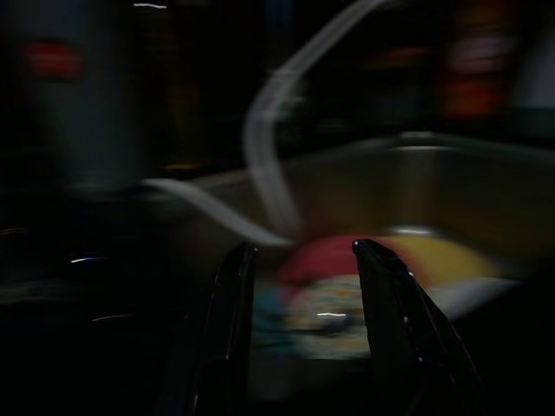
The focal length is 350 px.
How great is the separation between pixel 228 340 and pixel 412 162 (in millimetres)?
654

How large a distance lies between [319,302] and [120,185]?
1.046 feet

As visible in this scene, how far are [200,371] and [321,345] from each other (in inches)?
16.32

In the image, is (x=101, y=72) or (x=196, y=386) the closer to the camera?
(x=196, y=386)

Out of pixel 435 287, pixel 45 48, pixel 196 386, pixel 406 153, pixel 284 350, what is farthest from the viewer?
pixel 406 153

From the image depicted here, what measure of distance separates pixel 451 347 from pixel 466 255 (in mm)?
626

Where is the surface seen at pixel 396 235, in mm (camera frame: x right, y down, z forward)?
(238, 58, 690)

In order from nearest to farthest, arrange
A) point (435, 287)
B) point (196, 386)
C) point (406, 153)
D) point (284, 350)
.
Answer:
point (196, 386), point (284, 350), point (435, 287), point (406, 153)

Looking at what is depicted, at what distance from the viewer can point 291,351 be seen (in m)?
0.446

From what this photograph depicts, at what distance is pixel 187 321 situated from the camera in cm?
7.3

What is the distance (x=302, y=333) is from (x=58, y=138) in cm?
38.6

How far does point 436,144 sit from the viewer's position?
649 millimetres

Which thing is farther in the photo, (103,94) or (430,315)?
(103,94)

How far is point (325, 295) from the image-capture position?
53.3cm

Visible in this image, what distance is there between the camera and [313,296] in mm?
534

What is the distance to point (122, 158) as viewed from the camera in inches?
17.16

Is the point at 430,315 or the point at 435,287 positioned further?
the point at 435,287

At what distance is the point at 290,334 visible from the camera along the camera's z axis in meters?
0.469

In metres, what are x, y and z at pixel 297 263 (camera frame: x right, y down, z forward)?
(0.037, 0.101, 0.617)

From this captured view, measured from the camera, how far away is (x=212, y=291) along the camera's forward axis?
0.262 feet

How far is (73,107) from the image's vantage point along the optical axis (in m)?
0.401

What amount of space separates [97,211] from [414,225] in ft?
1.822

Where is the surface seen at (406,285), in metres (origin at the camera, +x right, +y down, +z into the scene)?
(0.030, 0.019, 0.082)
